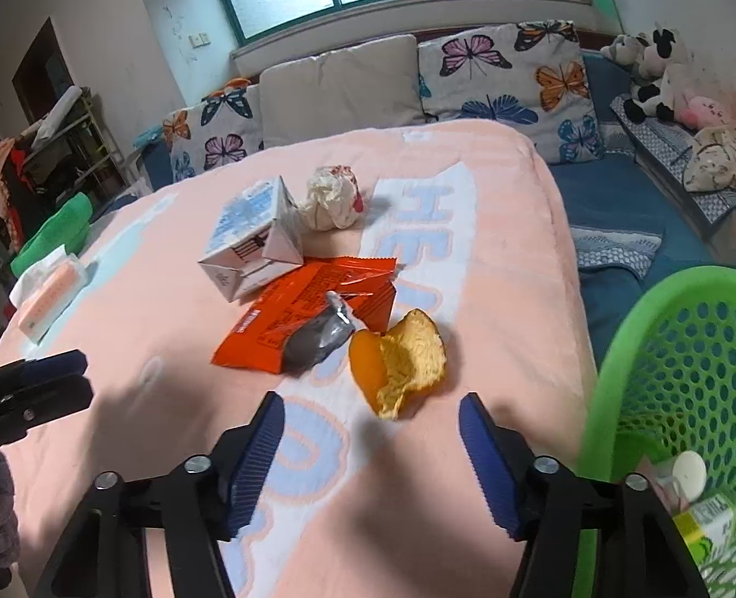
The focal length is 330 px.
Not the pixel distance, the real one: how far is the spot at pixel 174,426 from the spot at pixel 609,115?
135 centimetres
The spot at pixel 308,167 and the spot at pixel 119,239: which of them is farther from the lens?
the spot at pixel 119,239
Work out how far the spot at pixel 516,547 is from the camera's viewpoint.
9 centimetres
Tell me if the spot at pixel 552,106 is nearer to the camera than 200 centimetres.
yep
Which of the spot at pixel 609,115 and the spot at pixel 174,426 is at the front, depth-wise?
the spot at pixel 174,426
More than 10 centimetres between the camera and the spot at pixel 286,356?
yep
Length of the straight line joining the spot at pixel 308,167 and the spot at pixel 516,547?
42 centimetres
